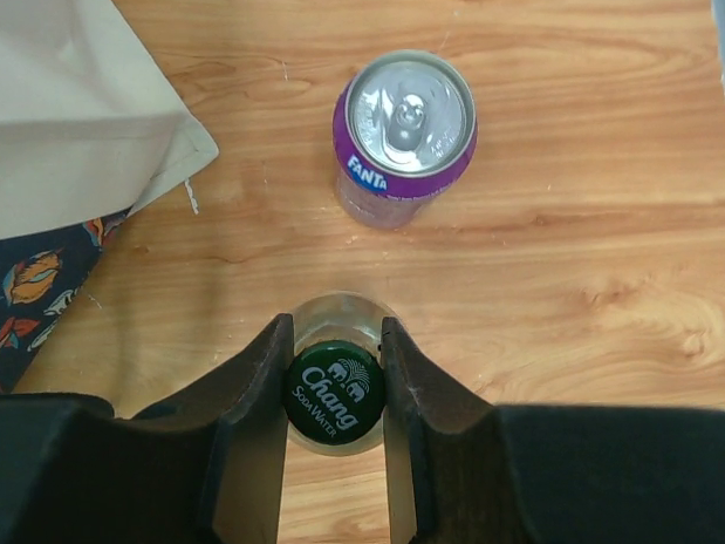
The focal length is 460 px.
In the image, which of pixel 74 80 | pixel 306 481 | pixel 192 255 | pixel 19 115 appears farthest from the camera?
pixel 192 255

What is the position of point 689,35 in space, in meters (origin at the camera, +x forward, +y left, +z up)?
(0.322, -0.232, 0.168)

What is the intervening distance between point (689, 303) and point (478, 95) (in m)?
0.20

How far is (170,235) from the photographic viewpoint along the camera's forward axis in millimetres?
290

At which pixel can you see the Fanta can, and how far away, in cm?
(407,133), 18.7 cm

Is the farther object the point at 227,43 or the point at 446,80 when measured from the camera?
the point at 227,43

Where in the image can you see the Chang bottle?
(334, 391)

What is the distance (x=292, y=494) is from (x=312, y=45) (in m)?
0.30

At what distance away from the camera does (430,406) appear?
3.13 inches

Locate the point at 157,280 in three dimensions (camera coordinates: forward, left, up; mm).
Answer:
(287, 130, -6)

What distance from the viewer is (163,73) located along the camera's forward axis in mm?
296

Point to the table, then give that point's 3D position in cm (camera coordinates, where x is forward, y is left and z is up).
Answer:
(596, 226), at (30.7, -15.8, 3.0)

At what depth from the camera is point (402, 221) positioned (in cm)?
26.7

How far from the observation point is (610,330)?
302mm

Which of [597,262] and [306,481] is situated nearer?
[306,481]

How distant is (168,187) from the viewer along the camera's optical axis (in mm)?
289

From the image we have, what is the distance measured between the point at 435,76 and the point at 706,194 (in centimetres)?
24.4

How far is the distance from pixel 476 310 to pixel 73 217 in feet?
0.76

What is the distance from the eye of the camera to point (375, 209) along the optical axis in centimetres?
22.8

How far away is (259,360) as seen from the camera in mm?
100
